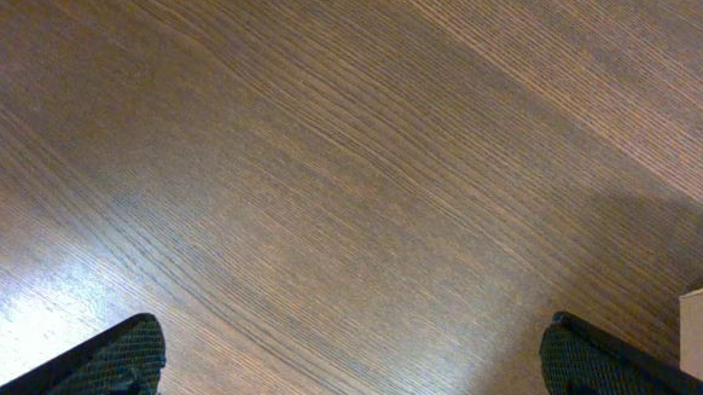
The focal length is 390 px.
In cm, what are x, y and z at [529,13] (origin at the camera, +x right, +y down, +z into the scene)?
(12.2, -12.6, 26.3)

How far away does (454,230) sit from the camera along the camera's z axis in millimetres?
284

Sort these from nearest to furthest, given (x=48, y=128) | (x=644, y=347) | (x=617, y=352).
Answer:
(x=617, y=352) < (x=644, y=347) < (x=48, y=128)

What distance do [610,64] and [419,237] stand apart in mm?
177

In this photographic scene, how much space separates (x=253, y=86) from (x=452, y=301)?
21.5 centimetres

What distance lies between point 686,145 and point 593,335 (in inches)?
10.59

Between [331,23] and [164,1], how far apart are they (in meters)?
0.124

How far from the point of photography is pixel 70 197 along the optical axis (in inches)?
12.13

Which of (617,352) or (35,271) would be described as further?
(35,271)

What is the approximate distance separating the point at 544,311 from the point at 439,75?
0.615 ft

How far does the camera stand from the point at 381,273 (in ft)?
0.959

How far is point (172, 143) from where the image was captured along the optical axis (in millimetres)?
296

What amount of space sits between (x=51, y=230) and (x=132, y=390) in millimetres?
298

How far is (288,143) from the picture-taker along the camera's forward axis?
288mm

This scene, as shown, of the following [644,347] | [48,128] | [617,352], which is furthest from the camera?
[48,128]

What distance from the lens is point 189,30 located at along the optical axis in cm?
28.6

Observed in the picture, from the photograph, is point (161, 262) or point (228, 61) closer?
point (228, 61)

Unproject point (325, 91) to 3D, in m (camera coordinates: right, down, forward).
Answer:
(-0.018, -0.076, 0.281)

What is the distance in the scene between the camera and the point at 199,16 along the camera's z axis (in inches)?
11.17

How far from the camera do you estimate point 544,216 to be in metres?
0.277

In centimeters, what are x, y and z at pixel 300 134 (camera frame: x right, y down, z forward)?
(-3.7, -4.6, 28.6)

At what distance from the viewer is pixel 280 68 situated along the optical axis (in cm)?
28.2

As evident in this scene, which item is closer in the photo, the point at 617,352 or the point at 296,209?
the point at 617,352
